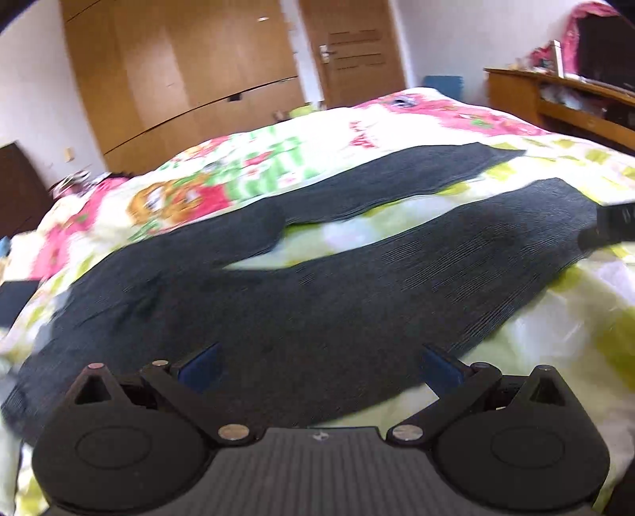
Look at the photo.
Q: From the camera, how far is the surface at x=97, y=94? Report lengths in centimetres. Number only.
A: 145.2
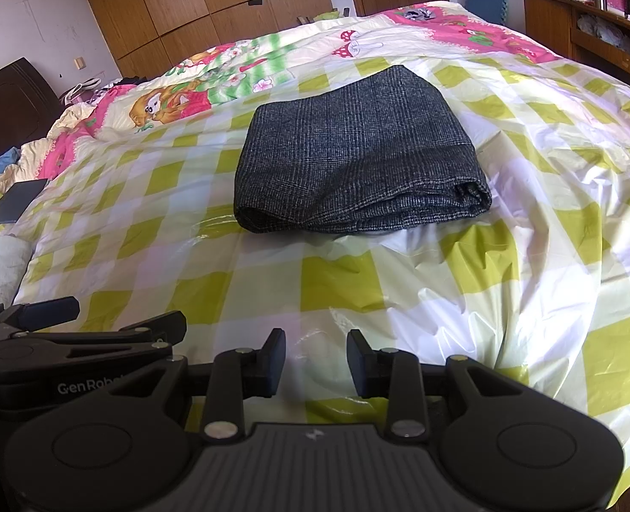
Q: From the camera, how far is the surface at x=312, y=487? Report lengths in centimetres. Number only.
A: 4.1
